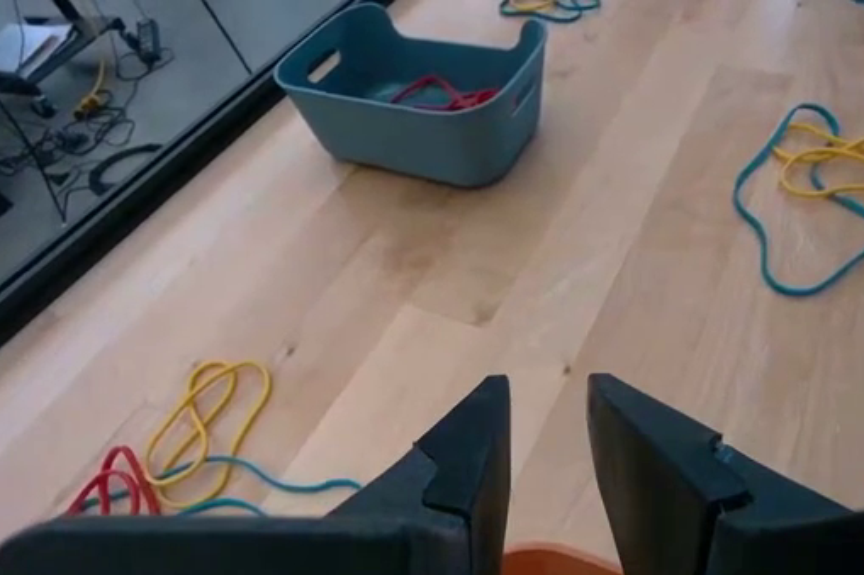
What left-right shift would put the TCP in line with the teal basket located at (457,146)?
(A) 0.030 meters right (B) 0.030 meters left
Answer: B
what's the forward distance to the teal basket from the fingertips along the gripper's pointing direction
(A) 0.436 meters (B) 0.104 meters (C) 0.213 meters
Answer: C
